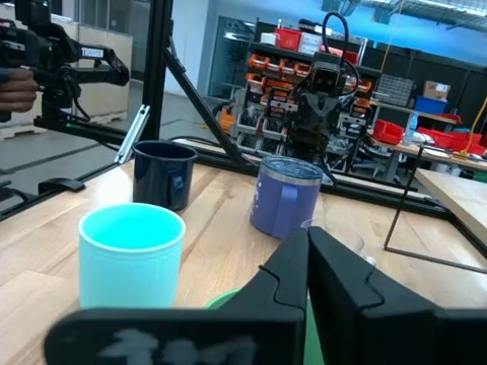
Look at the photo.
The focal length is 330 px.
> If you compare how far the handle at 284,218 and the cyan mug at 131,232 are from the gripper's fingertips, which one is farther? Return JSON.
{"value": "handle"}
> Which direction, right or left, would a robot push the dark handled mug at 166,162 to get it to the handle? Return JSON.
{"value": "right"}
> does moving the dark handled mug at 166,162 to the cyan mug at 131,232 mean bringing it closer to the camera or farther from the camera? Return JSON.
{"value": "closer"}
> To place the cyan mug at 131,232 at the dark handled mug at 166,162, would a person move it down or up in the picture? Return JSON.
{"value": "up"}
